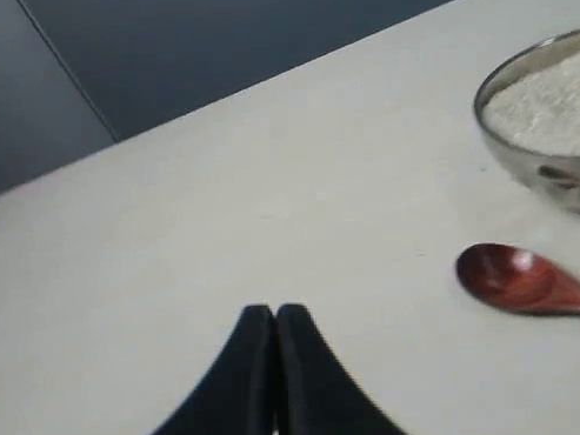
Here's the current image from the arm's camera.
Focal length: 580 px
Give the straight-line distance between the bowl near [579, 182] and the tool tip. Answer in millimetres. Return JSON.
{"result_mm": 230}
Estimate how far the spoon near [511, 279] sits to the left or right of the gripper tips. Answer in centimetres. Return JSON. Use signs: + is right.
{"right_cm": 13.0}
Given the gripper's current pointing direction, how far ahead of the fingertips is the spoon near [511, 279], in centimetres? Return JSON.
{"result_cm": 17.9}
